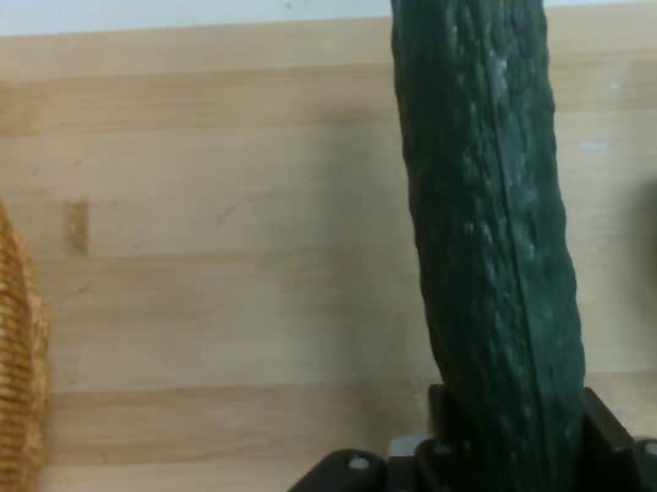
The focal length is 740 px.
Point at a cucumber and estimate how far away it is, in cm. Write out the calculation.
Location: (471, 58)
Edge pixels: (421, 275), (569, 258)
Size in the image = √((569 − 421)² + (275 − 258)²) = 149 px
Physical size ≈ 3.1 cm
Distance = focal length × physical size ÷ size in the image = 740 × 3.1 ÷ 149 = 15.4 cm
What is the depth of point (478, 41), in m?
0.14
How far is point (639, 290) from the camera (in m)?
0.26
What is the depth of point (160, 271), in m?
0.26
